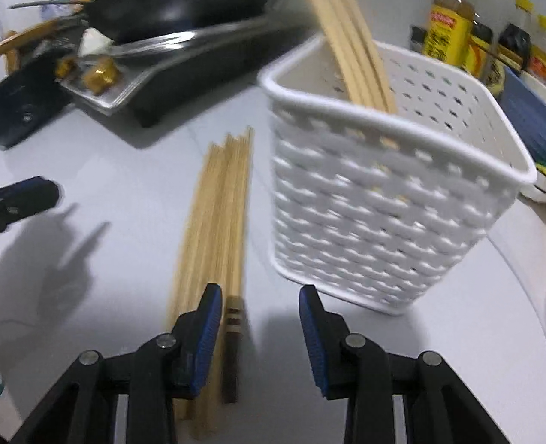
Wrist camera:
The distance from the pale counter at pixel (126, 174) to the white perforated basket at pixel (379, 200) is 22.6 cm.
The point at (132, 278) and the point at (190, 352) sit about 11.3 cm from each other.
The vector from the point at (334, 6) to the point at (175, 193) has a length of 18.0 cm.
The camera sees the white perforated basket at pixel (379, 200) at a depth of 8.5 cm.
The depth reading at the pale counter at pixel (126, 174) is 22.1 cm.
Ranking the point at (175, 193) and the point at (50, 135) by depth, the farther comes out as the point at (50, 135).
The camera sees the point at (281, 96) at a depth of 7.0 cm.
